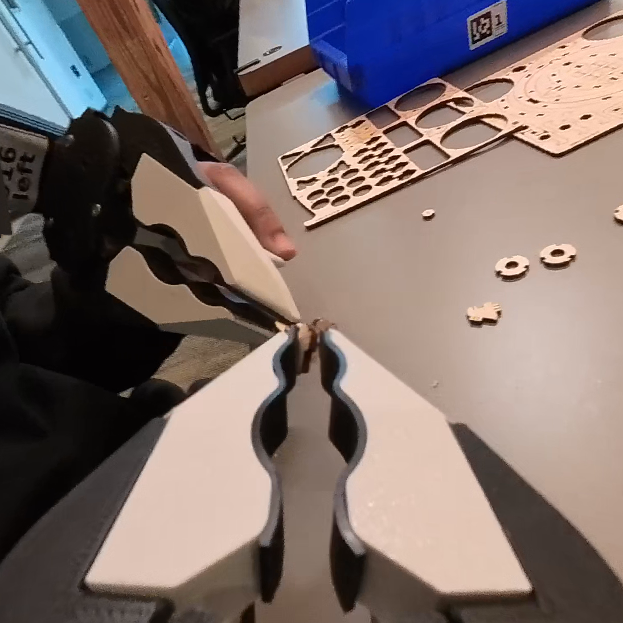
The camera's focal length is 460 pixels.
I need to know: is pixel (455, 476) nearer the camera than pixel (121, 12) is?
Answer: Yes.
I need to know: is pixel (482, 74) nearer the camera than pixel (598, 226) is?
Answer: No.
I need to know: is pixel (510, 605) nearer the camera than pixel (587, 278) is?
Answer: Yes.
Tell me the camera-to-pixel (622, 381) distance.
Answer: Looks like 19.1cm.
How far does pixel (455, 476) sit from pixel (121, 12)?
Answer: Roughly 202.7cm.
